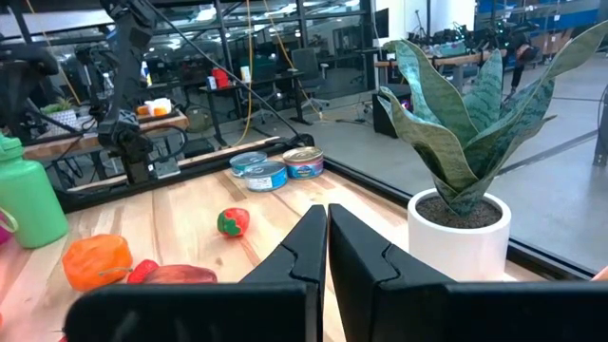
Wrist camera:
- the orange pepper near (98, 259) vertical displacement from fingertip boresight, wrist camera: Down by 17.6 cm
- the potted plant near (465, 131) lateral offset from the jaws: Right by 12.6 cm
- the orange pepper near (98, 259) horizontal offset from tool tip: Left by 25.7 cm
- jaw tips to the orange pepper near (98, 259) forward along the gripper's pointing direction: 21.0 cm
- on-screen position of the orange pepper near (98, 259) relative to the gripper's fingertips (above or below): Below
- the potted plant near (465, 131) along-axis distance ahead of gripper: 15.9 cm
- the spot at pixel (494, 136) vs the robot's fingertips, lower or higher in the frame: Higher
